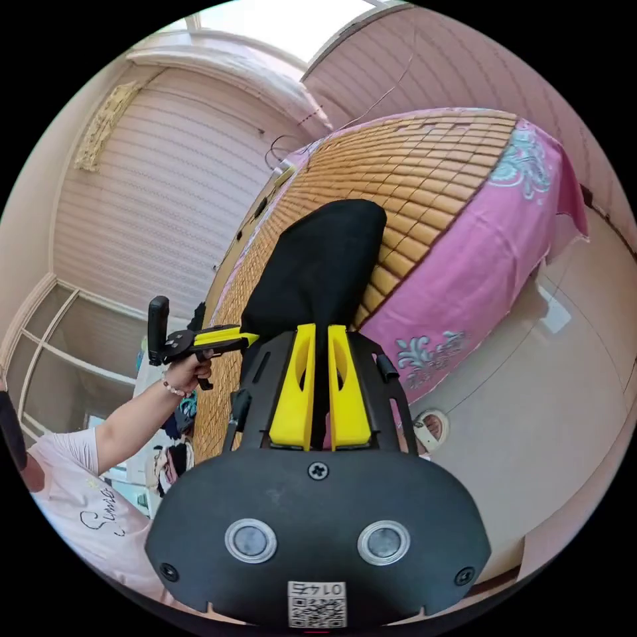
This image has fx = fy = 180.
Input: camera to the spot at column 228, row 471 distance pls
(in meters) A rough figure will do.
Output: 0.04 m
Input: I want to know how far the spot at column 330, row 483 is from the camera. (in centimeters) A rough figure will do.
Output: 4 cm
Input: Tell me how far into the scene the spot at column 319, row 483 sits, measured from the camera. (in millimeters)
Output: 40 mm
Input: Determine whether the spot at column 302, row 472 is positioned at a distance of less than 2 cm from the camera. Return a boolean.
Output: False
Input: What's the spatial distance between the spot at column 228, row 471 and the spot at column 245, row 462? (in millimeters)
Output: 6 mm
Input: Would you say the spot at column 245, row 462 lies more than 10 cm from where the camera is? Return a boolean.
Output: False
